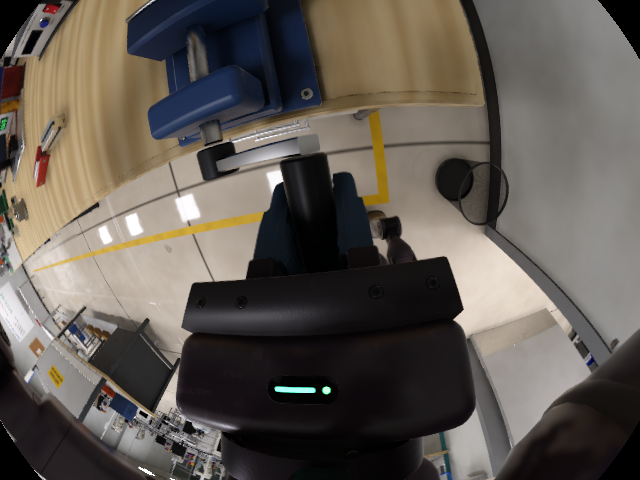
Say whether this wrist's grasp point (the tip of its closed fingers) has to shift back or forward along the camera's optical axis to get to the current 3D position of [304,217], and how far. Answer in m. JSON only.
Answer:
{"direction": "back", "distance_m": 0.033}

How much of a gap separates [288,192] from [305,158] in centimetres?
1.7

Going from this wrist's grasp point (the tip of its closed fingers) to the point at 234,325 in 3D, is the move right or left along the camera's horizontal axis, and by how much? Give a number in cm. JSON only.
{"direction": "left", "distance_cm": 2.6}

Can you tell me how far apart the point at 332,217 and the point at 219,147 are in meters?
0.080

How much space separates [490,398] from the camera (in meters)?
0.929

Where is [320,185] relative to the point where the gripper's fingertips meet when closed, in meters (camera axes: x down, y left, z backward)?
(0.000, -0.001, 0.038)

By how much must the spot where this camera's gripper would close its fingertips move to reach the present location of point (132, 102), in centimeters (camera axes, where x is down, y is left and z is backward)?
(-13.7, 21.7, -2.5)

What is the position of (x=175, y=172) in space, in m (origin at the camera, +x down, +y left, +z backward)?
(-0.377, 0.807, -1.014)

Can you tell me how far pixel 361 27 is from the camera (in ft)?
0.406

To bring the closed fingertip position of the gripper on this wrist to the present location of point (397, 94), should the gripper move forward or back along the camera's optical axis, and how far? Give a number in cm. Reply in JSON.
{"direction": "forward", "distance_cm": 2.3}

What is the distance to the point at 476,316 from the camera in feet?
4.388

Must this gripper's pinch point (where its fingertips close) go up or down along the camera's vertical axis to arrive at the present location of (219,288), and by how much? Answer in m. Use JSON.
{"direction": "down", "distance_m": 0.040}

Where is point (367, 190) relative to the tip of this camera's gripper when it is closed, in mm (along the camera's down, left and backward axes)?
(-209, -223, -874)

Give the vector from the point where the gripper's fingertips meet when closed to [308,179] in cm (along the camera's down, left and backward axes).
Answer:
(-0.2, 0.4, 4.1)

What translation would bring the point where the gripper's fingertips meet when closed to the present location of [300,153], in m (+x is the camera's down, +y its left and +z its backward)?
(-0.013, 0.007, 0.044)

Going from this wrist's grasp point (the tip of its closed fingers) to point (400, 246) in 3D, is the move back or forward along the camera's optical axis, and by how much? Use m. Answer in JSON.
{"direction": "forward", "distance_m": 0.533}

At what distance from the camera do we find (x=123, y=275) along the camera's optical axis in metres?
1.450

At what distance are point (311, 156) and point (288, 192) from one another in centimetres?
1.9

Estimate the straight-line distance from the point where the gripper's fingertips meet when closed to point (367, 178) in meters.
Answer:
0.914

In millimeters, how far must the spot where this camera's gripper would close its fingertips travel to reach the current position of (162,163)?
204
